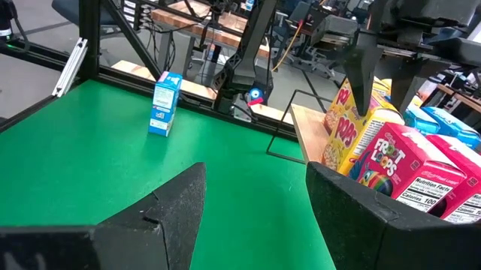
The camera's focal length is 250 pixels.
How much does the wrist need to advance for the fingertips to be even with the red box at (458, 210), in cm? 9.0 cm
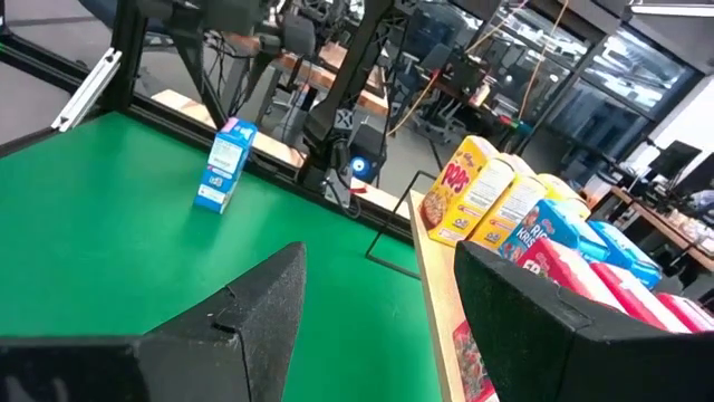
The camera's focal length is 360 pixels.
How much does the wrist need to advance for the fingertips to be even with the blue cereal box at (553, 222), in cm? 22.5 cm
